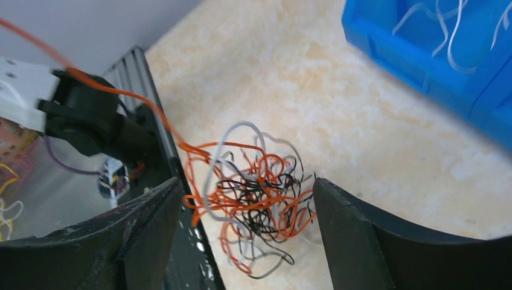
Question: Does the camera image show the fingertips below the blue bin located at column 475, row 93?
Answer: Yes.

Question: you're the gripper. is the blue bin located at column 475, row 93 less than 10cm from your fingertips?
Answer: No.

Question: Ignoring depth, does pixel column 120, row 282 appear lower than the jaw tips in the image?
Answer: Yes.

